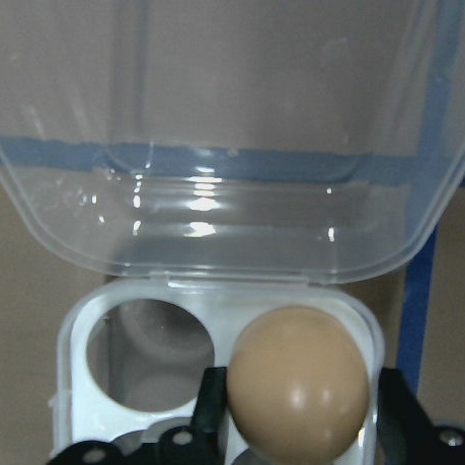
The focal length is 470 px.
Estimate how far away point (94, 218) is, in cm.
19.1
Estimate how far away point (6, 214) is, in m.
0.189
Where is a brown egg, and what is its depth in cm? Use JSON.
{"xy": [297, 387], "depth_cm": 13.1}
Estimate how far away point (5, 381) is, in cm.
19.8
